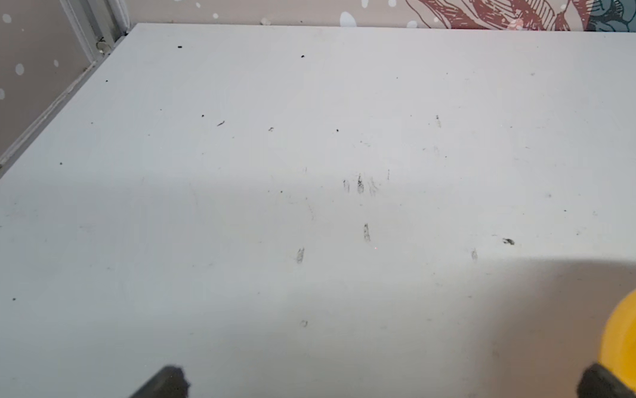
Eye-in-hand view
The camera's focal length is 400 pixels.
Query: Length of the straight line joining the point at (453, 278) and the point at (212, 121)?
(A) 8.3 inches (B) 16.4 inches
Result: A
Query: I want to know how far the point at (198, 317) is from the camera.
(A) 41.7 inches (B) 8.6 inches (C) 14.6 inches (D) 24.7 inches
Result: B
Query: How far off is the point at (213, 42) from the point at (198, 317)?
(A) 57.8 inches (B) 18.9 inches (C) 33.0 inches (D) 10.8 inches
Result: D
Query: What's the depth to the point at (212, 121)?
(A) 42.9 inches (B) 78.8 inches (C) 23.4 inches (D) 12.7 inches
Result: D
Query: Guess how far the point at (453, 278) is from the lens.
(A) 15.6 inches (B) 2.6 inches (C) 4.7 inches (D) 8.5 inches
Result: D
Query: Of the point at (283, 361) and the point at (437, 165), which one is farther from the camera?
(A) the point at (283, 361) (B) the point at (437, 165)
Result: B
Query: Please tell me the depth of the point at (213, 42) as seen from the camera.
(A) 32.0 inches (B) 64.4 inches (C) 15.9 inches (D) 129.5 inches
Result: C
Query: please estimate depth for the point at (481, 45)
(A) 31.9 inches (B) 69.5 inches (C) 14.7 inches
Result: C
